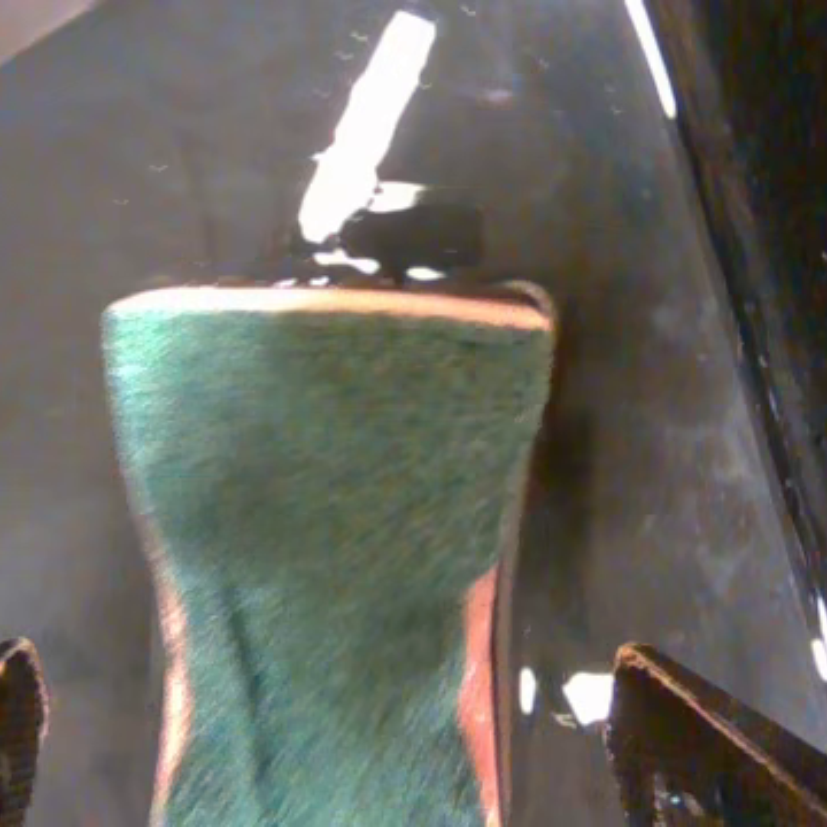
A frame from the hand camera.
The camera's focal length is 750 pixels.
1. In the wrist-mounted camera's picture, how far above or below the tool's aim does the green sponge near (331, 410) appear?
up: 3.3 cm
